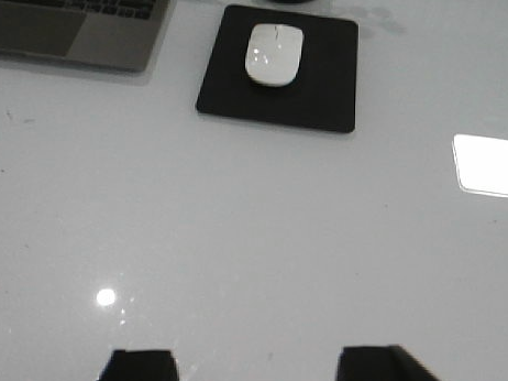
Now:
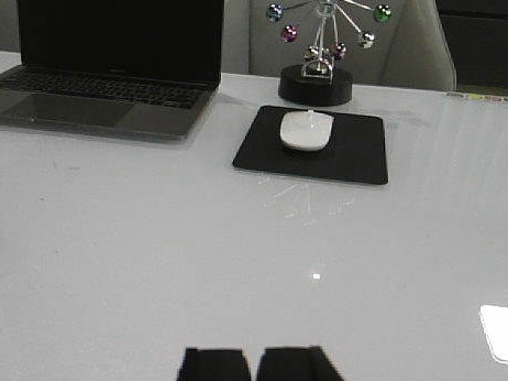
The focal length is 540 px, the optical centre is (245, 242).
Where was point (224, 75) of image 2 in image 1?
out of view
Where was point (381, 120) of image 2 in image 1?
[355, 26]
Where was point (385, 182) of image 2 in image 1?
[355, 128]
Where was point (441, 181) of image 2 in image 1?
[409, 122]
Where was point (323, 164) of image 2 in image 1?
[294, 103]
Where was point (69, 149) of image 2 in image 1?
[22, 89]
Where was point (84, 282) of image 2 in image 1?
[59, 283]
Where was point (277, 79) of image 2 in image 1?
out of view
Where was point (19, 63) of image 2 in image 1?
out of view
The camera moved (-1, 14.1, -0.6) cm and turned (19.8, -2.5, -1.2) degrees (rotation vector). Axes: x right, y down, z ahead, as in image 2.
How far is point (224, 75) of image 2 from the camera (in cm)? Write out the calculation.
Same point in image 1: out of view, so can't triangulate
Estimated depth ≈ 85.5 cm
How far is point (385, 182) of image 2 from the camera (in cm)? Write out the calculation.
Same point in image 1: (355, 128)
Lens distortion: small
Without the rotation = (355, 128) rotated by (-19.8, 2.5, 1.2) degrees = (379, 319)
Parallax in y = 319 − 182 = 137 px
Pixels from centre = 319 − 242 = 77 px
Depth = (focal length × move down − pixels from centre × move ahead) ÷ parallax = (540 × 14.1 − 77 × (-0.6)) ÷ 137 = (7614 − (-46.2)) ÷ 137 = 7660.2 ÷ 137 = 55.9 cm
